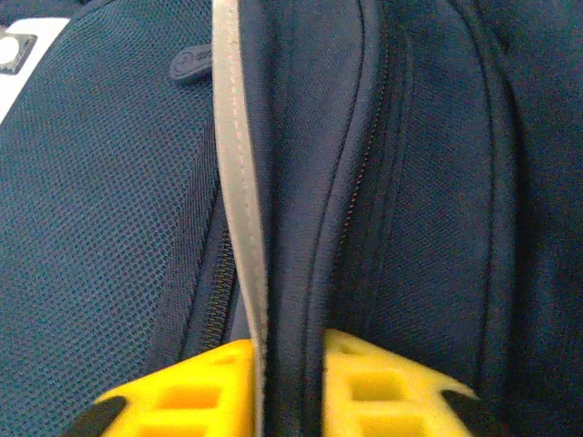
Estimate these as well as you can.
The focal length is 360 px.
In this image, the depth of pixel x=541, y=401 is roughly 9.2 cm.
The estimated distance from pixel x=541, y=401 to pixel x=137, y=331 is 11.3 cm.
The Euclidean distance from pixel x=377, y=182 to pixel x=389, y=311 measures 3.6 cm.
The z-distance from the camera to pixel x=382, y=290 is 9.8 cm.
